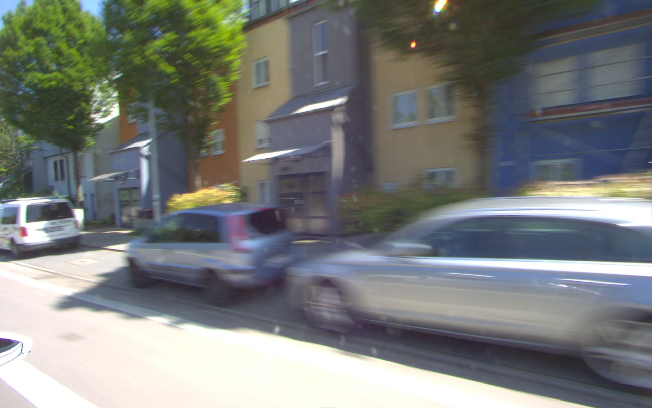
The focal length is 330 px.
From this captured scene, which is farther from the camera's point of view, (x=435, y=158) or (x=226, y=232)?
(x=435, y=158)

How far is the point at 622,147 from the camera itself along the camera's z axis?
8731 millimetres

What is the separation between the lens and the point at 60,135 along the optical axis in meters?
19.1

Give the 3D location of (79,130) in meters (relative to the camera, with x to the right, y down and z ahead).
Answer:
(-13.13, -4.10, 17.76)

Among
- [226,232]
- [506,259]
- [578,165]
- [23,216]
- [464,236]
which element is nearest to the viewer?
[506,259]

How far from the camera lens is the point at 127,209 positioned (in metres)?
17.7

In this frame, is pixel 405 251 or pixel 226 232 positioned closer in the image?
pixel 405 251

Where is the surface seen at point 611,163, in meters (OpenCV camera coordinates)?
(7.58, -1.19, 8.86)

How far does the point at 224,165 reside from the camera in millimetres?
17044

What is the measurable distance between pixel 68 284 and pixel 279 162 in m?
6.81

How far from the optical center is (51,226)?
10.3m

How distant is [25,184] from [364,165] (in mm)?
24601

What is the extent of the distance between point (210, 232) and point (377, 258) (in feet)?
9.32

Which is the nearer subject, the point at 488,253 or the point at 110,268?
the point at 488,253

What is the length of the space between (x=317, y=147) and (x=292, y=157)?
139 centimetres

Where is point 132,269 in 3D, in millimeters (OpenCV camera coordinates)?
(-3881, 1141, 6693)

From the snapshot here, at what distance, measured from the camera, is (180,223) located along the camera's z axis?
5.73 metres

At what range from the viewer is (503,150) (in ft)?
33.5

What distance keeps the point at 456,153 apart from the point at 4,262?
573 inches

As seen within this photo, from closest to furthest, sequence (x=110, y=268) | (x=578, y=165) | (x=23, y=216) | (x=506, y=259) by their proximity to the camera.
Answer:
(x=506, y=259), (x=110, y=268), (x=578, y=165), (x=23, y=216)

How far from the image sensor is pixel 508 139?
398 inches

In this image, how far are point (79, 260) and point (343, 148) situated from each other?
8546 mm

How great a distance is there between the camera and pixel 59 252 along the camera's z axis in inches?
443
